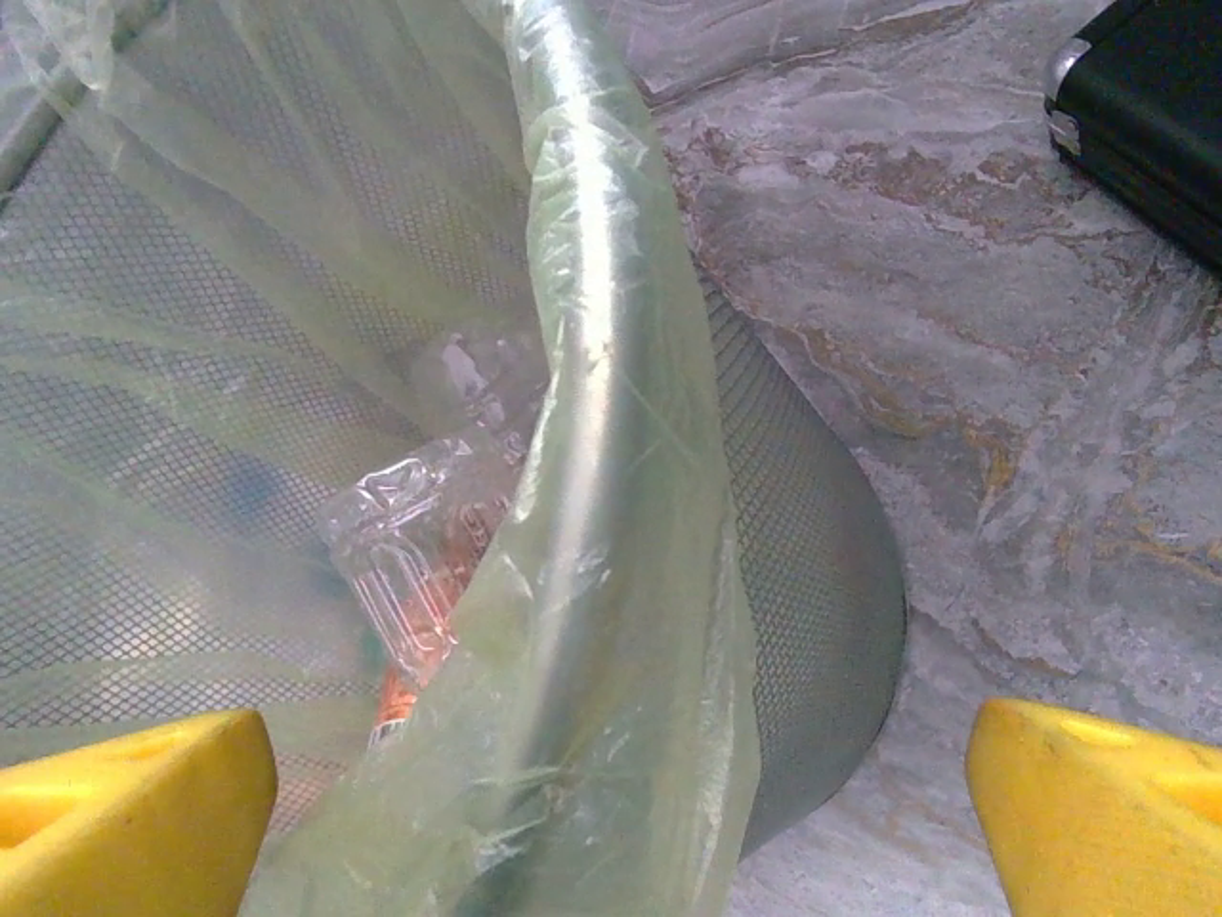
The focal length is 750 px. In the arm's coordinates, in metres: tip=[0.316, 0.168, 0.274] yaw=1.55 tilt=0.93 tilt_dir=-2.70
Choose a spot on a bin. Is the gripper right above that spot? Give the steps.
Bin: at (592, 478)
Going straight down, the gripper lands at: (621, 741)
Gap right in the image ≈ 0.013 m, ignoring height (the point only appears left of the landing spot because of the viewpoint)
Gap up in the image ≈ 0.024 m
Image right, in the arm's axes = (cos(yaw), sin(yaw)) = (cos(1.55), sin(1.55)) = (0.021, 1.000)
Image up, in the arm's axes = (-sin(yaw), cos(yaw)) = (-1.000, 0.021)
Move = gap right · image right + gap up · image up = 0.013 · (0.021, 1.000) + 0.024 · (-1.000, 0.021) = (-0.024, 0.014) m
Target = tip + move = (0.316, 0.168) + (-0.024, 0.014) = (0.292, 0.182) m
Length of the move = √((-0.024)² + 0.014²) = 0.028 m
Lined up (within 0.02 m)? 0.028 ≥ 0.02, so no
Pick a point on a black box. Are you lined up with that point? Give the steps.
Black box: at (1156, 96)
Going straight down, the gripper lands at: (621, 741)
Gap right in the image ≈ 0.112 m
Gap up in the image ≈ 0.206 m
Image right, in the arm's axes = (cos(yaw), sin(yaw)) = (cos(1.55), sin(1.55)) = (0.021, 1.000)
Image up, in the arm's axes = (-sin(yaw), cos(yaw)) = (-1.000, 0.021)
Move = gap right · image right + gap up · image up = 0.112 · (0.021, 1.000) + 0.206 · (-1.000, 0.021) = (-0.204, 0.116) m
Target = tip + move = (0.316, 0.168) + (-0.204, 0.116) = (0.112, 0.284) m
Length of the move = √((-0.204)² + 0.116²) = 0.235 m
Lined up (within 0.02 m)? 0.235 ≥ 0.02, so no
